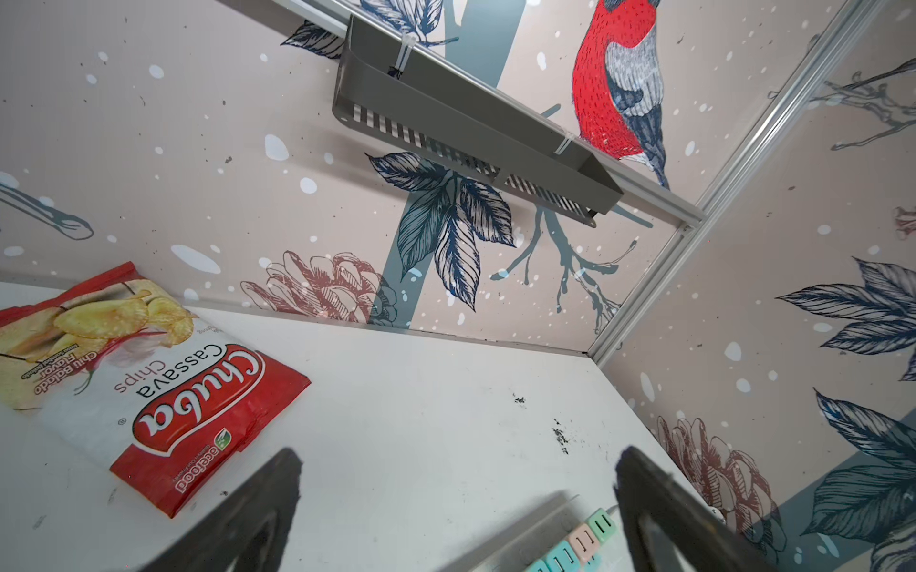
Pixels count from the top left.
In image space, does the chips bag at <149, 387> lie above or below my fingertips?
above
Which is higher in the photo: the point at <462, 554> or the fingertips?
the fingertips
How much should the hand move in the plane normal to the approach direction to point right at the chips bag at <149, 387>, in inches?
12.1 left / 5.9 down
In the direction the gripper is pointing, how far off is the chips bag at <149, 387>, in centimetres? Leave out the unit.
18.6
